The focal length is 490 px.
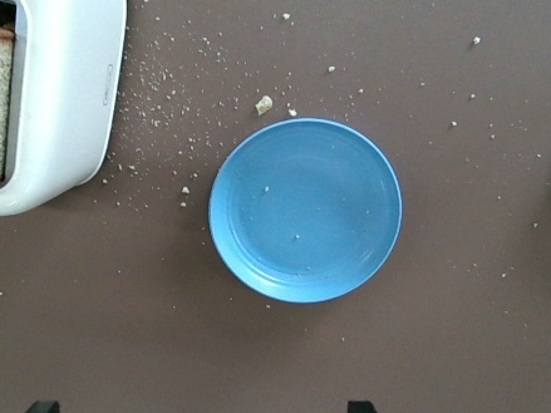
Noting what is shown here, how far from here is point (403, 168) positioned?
20.50 inches

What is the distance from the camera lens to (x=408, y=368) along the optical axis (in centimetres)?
58.5

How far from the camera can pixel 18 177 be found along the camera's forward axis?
13.70 inches

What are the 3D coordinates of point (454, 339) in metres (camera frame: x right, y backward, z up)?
(0.208, -0.576, -0.155)

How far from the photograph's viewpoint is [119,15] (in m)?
0.440

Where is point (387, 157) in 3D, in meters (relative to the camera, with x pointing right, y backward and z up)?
(0.115, -0.517, 0.050)

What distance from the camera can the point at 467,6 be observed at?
1.578 ft

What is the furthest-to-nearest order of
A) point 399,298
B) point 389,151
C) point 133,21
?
point 399,298
point 389,151
point 133,21

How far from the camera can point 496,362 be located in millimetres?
585

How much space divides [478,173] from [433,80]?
0.109m

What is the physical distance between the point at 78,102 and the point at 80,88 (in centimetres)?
1.1

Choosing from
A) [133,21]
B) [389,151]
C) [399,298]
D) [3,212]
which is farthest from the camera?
[399,298]

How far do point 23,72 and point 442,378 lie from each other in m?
0.547

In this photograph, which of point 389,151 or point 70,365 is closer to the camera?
point 389,151

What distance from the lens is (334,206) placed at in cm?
52.3

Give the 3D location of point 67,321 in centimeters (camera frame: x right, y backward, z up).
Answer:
(-24.9, -55.8, -13.8)

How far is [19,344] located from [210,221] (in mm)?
296

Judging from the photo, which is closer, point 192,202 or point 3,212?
point 3,212

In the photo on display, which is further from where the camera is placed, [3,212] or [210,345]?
[210,345]

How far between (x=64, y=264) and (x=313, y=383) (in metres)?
0.328

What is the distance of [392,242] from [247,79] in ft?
0.730

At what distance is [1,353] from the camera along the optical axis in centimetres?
56.7

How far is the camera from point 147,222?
0.528 m
